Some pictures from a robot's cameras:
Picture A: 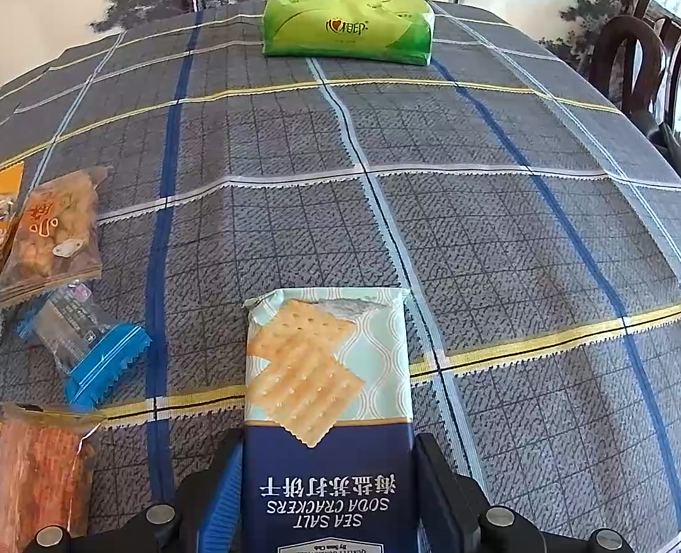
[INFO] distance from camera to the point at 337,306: 136 millimeters
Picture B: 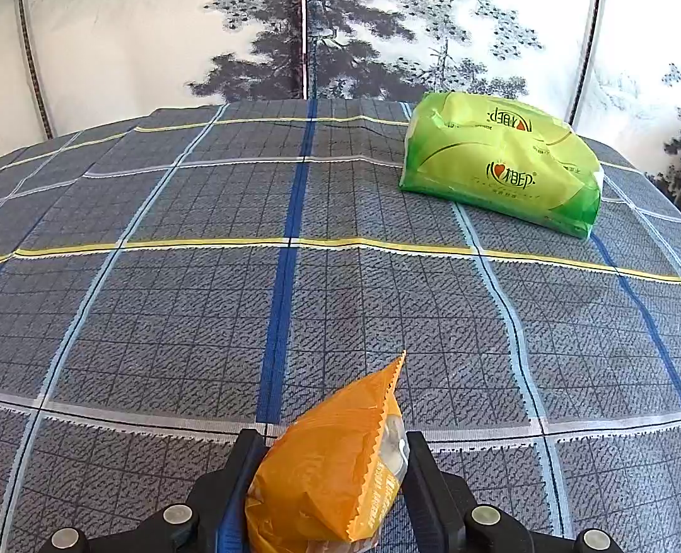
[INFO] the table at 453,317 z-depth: 168 millimeters
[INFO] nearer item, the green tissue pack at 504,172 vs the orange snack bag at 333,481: the orange snack bag
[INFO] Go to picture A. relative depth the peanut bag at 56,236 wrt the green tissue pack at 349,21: -116 millimeters
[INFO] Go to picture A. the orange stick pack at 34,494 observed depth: 84 millimeters
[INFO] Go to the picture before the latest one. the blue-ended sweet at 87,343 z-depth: 118 millimeters
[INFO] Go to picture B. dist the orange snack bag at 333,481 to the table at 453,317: 112 millimeters
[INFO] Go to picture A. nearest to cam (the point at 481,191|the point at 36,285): the point at 36,285
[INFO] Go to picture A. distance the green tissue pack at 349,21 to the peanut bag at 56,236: 252 millimeters
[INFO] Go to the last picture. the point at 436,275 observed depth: 191 millimeters
